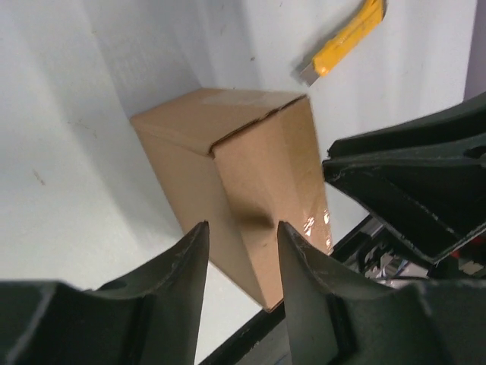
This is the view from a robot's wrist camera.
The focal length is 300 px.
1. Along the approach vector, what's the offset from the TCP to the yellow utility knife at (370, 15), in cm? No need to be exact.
24
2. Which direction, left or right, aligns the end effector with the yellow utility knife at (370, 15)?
right
